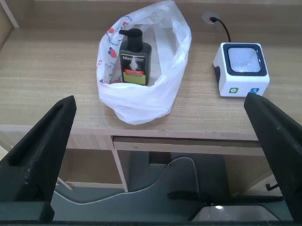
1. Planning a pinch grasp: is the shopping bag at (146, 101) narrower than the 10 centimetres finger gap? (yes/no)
no
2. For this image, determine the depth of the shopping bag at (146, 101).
40.4 centimetres
